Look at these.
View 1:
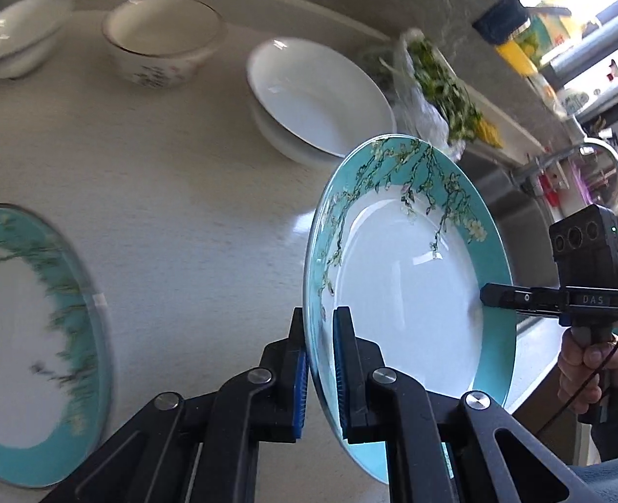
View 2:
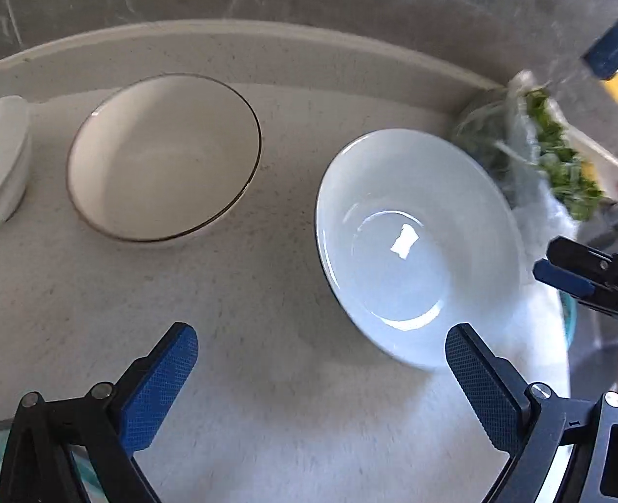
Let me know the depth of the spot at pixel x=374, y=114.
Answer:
Along the camera's viewing axis, the spot at pixel x=374, y=114 is 324 millimetres out.
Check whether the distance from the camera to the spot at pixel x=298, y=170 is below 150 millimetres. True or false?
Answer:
false
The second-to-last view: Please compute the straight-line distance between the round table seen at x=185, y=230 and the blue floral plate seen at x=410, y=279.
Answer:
The estimated distance from the blue floral plate seen at x=410, y=279 to the round table seen at x=185, y=230 is 201 millimetres.
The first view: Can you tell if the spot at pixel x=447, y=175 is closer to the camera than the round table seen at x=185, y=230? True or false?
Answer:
true
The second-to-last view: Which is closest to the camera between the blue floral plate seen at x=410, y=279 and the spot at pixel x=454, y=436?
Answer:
Of the blue floral plate seen at x=410, y=279 and the spot at pixel x=454, y=436, the camera is closer to the spot at pixel x=454, y=436.
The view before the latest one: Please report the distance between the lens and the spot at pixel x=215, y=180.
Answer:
The camera is separated from the spot at pixel x=215, y=180 by 288 millimetres.
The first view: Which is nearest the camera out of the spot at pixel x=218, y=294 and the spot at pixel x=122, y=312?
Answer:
Of the spot at pixel x=218, y=294 and the spot at pixel x=122, y=312, the camera is closer to the spot at pixel x=122, y=312.
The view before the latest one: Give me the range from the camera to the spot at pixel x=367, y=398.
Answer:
The camera is separated from the spot at pixel x=367, y=398 by 71 millimetres.
